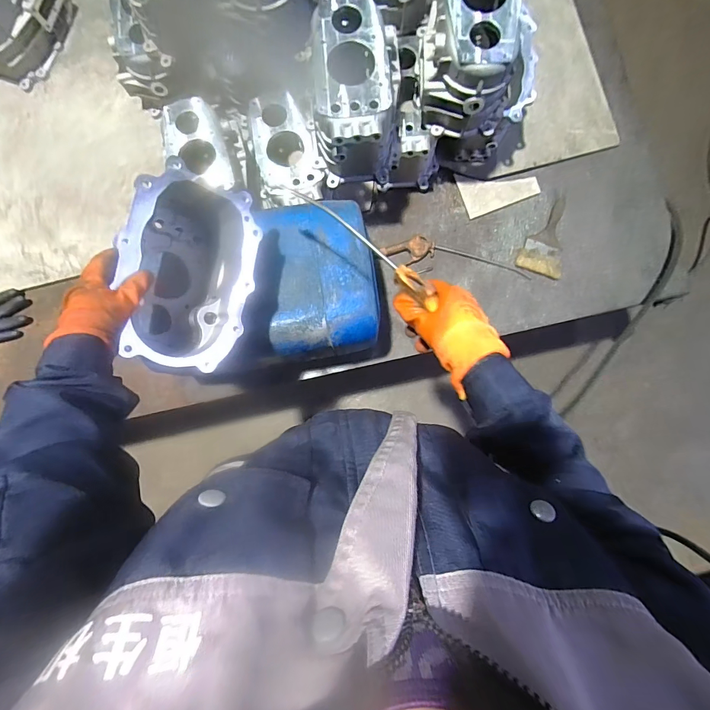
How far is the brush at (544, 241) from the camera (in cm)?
93.7
